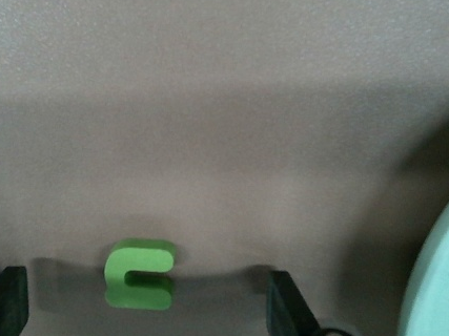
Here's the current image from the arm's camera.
fingertip distance (the green letter @ column 140, row 275) = 2.0cm
